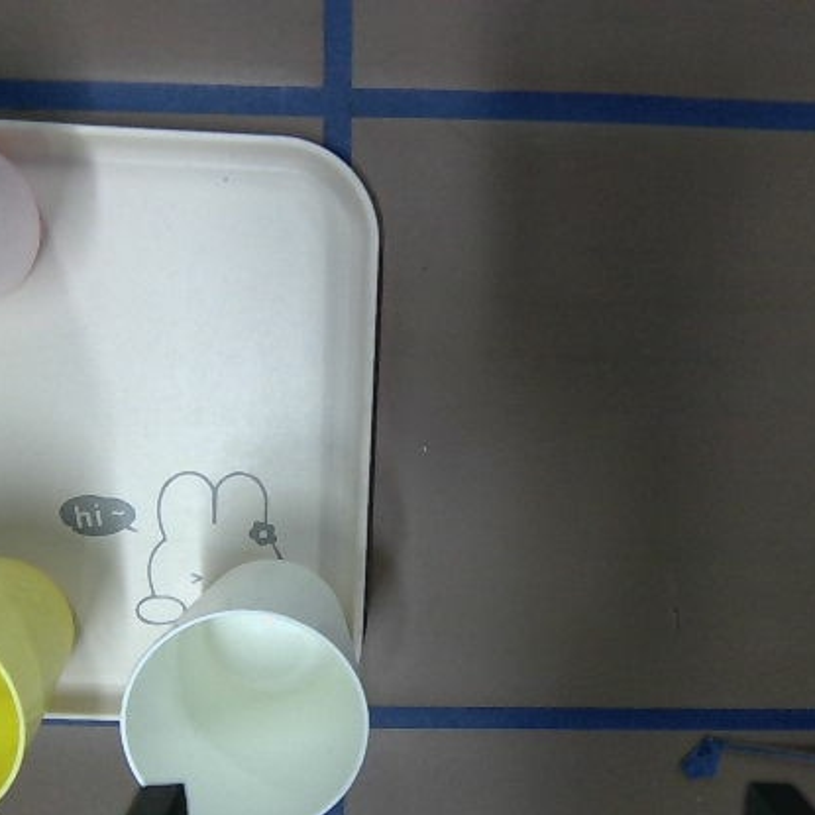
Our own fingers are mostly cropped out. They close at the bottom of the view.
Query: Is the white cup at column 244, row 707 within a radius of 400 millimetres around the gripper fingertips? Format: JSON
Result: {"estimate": true}
